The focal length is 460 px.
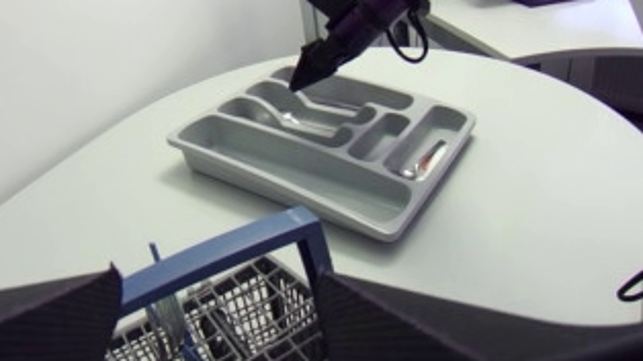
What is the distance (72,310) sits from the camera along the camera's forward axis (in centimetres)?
7.2

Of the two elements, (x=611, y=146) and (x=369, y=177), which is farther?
(x=611, y=146)

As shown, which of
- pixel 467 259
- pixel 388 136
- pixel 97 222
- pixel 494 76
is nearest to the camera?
pixel 467 259

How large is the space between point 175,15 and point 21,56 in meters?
0.368

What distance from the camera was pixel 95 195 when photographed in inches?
24.90

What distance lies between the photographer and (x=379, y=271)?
0.477 m

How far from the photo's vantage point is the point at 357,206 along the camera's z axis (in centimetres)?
56.5

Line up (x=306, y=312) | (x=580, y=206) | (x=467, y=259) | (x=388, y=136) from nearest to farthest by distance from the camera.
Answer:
1. (x=306, y=312)
2. (x=467, y=259)
3. (x=580, y=206)
4. (x=388, y=136)

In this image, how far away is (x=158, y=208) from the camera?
0.596 m

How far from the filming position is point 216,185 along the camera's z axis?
629 mm

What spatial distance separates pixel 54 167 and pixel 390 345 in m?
0.832

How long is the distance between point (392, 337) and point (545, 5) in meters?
1.396

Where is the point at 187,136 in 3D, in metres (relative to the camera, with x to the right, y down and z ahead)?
(-0.193, -0.064, 0.648)

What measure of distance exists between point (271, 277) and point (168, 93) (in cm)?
73.8

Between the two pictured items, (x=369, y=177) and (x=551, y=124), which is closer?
(x=369, y=177)

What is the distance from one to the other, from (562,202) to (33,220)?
0.731 m

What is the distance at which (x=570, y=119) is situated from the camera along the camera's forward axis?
679 mm

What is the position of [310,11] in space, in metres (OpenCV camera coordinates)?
(-0.016, -0.370, 0.977)

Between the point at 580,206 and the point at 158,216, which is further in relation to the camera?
the point at 158,216

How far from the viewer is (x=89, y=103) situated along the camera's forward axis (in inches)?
30.54

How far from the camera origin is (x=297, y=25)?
1.334 metres

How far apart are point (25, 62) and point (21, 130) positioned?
117mm

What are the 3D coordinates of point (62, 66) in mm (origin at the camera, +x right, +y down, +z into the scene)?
(-448, -201, 704)
